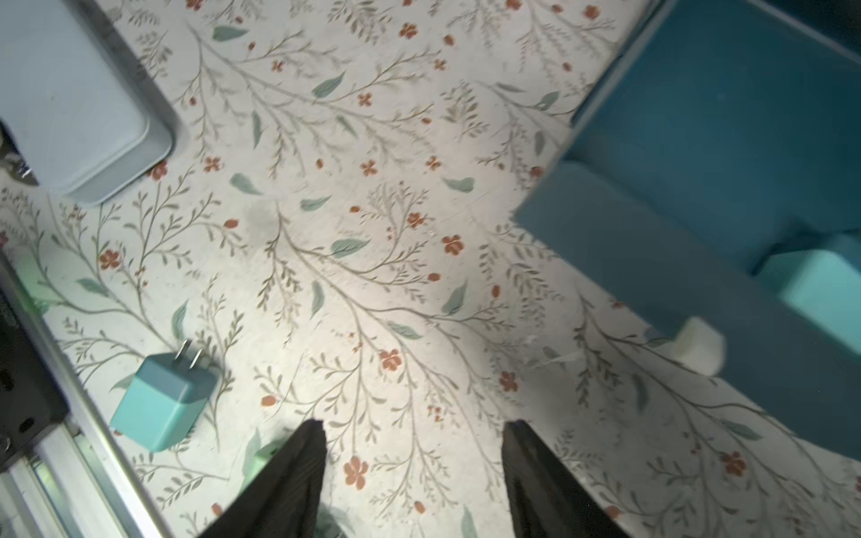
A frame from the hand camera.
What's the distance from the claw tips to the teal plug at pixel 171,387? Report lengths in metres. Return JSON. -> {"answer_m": 0.189}
